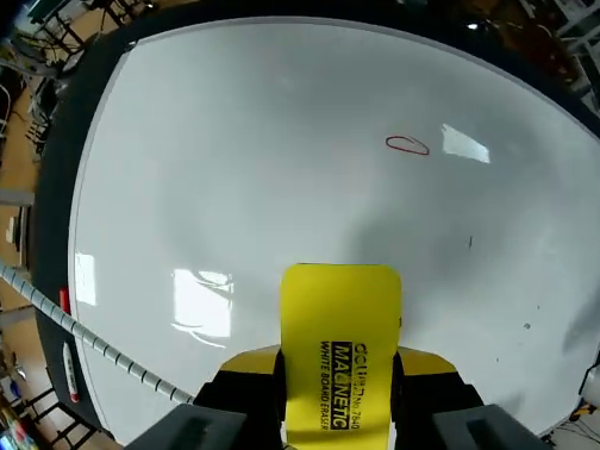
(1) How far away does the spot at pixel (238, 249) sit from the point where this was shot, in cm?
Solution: 20.4 cm.
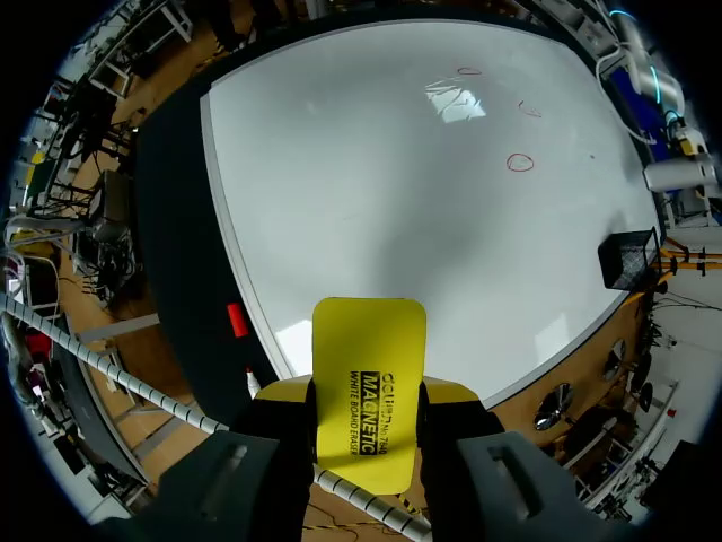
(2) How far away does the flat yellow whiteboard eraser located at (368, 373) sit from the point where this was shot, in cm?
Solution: 8.8 cm.
